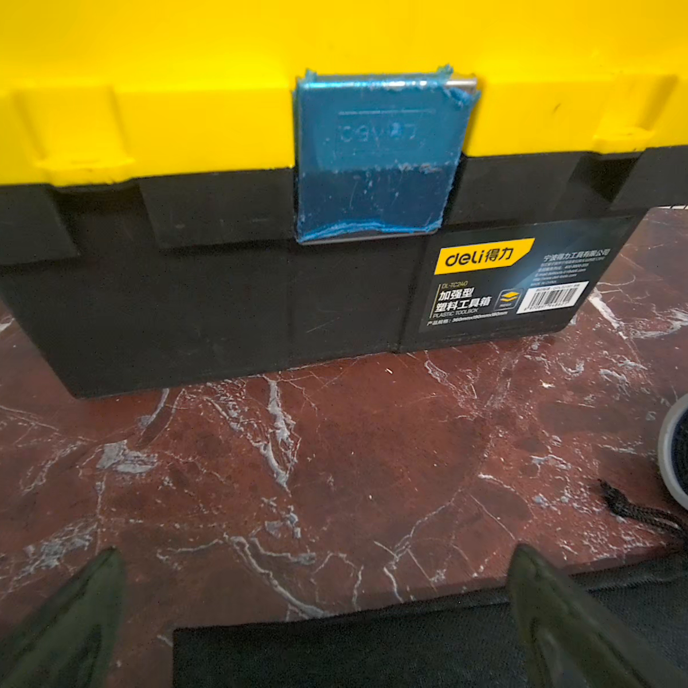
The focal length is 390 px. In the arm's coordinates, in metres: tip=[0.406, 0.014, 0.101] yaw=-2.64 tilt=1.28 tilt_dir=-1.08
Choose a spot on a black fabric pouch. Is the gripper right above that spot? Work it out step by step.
Black fabric pouch: pixel (680, 598)
Going straight down, the gripper lands at: (303, 642)
Offset right in the image ≈ 0.165 m
Offset up in the image ≈ 0.016 m
Image right, in the arm's axes = (cos(yaw), sin(yaw)) = (cos(-2.64), sin(-2.64)) = (-0.877, -0.481)
Image up, in the arm's axes = (-sin(yaw), cos(yaw)) = (0.481, -0.877)
Move = offset right · image right + offset up · image up = 0.165 · (-0.877, -0.481) + 0.016 · (0.481, -0.877) = (-0.137, -0.093) m
Target = tip + move = (0.406, 0.014) + (-0.137, -0.093) = (0.269, -0.079) m
Length of the move = √((-0.137)² + (-0.093)²) = 0.166 m
Lined up (within 0.02 m)? 0.166 ≥ 0.02, so no
